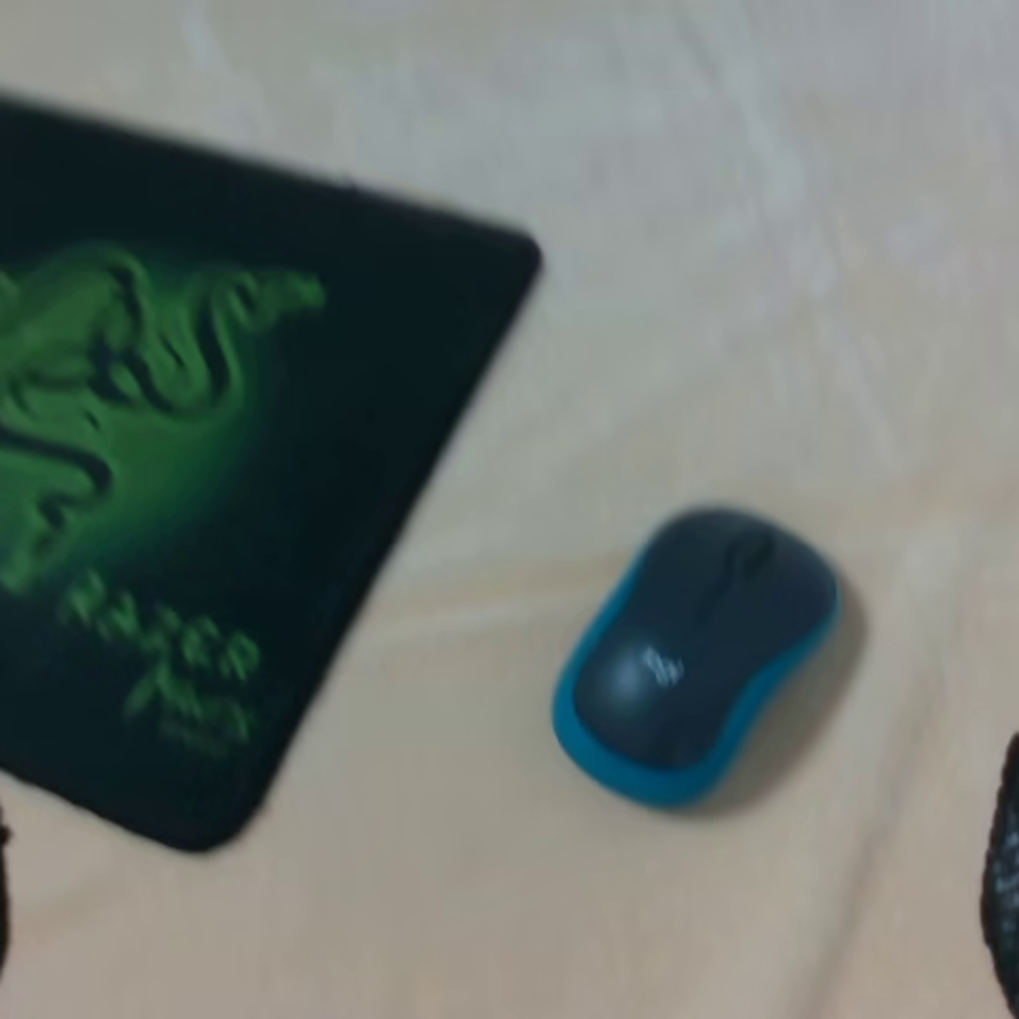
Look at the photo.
I'm about to grab the mouse. How wide is it? 5.3cm
From the image, estimate how long the mouse really is. 9.2cm
Please tell me the depth of the mouse as seen from the camera. 35.9cm
